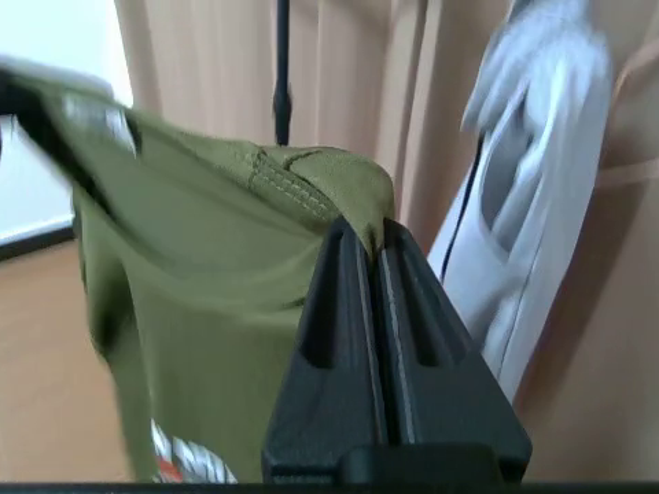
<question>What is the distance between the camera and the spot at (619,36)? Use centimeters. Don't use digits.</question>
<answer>Forty-eight centimetres</answer>
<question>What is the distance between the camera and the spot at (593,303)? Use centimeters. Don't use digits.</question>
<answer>Sixty-three centimetres</answer>
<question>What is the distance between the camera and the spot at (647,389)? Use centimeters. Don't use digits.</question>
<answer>Sixty-one centimetres</answer>
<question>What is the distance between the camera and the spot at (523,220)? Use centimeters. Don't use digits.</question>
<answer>Thirty-two centimetres</answer>
